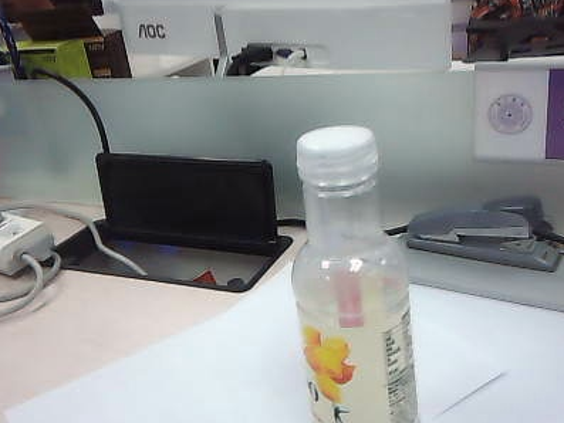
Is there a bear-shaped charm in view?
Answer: no
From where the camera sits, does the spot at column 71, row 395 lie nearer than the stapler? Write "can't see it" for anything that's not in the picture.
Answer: yes
